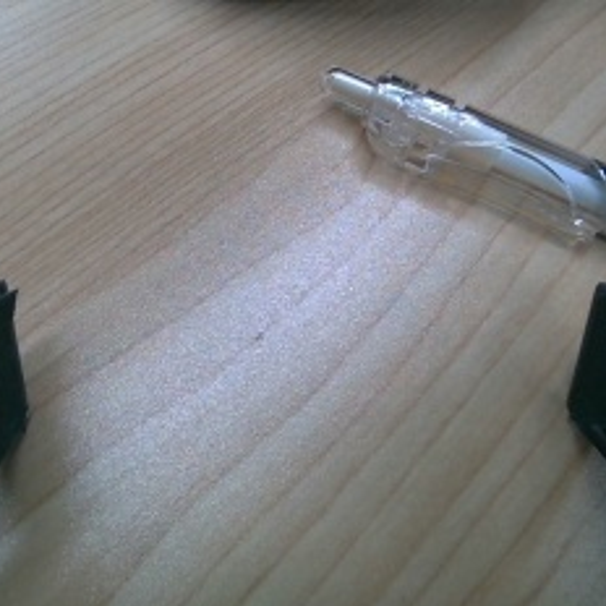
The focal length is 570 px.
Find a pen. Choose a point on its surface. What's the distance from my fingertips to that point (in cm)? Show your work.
Where the fingertips would meet: at (312, 346), depth: about 11.2 cm
Pen: at (508, 171), depth: about 10.9 cm
Forward = object depth - fingertip depth = 10.9 - 11.2 = -0.3 cm
Right of the fingertips: about 3.8 cm
Down from the fingertips: about -3.4 cm
Distance = sqrt(forward^2 + right^2 + down^2) = sqrt((-0.3)^2 + 3.8^2 + (-3.4)^2) = 5.1 cm
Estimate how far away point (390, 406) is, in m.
0.096
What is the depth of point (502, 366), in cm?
9.9
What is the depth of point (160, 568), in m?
0.085
